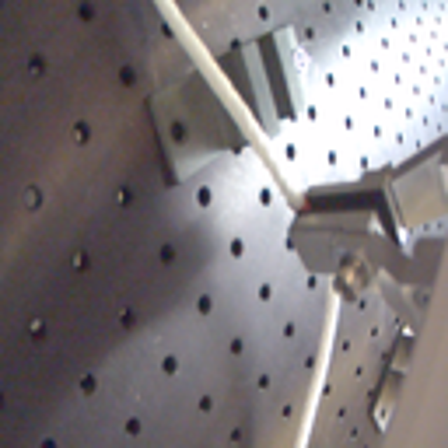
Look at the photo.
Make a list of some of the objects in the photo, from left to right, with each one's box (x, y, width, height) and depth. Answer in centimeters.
1. gray metal bracket: [147, 28, 161, 154], 15.0 cm
2. gray metal bracket: [371, 326, 45, 108], 25.1 cm

